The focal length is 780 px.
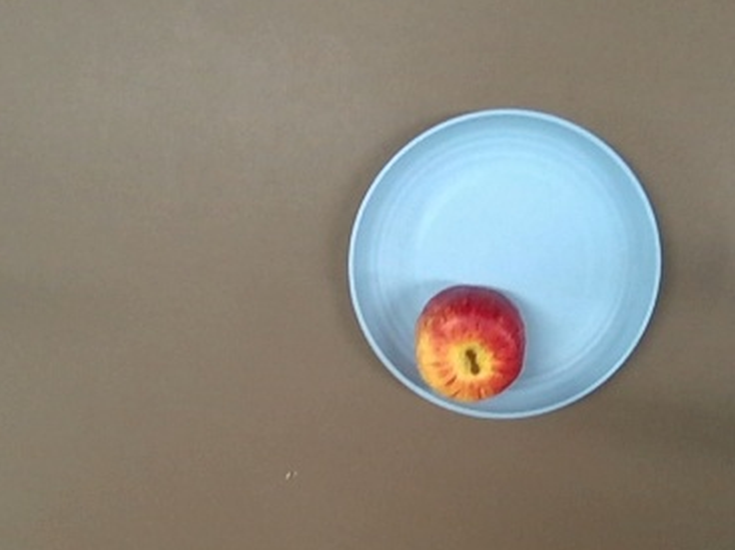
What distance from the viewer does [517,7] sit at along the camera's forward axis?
1.629 ft

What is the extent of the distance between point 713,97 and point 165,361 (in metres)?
0.411

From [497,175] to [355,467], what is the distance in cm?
22.9

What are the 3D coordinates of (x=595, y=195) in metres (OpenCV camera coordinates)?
(0.146, -0.051, 0.493)

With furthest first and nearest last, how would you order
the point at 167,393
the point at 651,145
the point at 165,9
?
the point at 167,393
the point at 165,9
the point at 651,145

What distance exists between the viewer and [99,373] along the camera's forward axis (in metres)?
0.572

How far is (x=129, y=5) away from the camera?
1.748ft

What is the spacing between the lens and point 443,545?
21.70 inches

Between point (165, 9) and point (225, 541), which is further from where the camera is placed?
point (225, 541)

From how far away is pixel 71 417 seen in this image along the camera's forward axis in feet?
1.903

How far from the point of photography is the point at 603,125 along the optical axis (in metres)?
0.498

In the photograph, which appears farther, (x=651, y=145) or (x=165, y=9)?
(x=165, y=9)

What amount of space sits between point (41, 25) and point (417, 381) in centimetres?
34.5

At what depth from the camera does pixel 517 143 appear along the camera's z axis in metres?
0.494

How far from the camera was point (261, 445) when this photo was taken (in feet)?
1.842

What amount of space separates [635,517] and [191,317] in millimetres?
346

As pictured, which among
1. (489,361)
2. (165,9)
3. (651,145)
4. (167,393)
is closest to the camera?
(489,361)

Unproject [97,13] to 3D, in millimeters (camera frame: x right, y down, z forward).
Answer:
(-177, -171, 537)

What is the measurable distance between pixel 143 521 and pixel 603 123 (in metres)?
0.437

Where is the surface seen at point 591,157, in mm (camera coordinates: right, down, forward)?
(140, -73, 483)

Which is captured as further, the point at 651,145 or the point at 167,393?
the point at 167,393

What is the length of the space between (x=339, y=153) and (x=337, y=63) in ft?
0.187

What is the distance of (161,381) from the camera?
0.566 metres
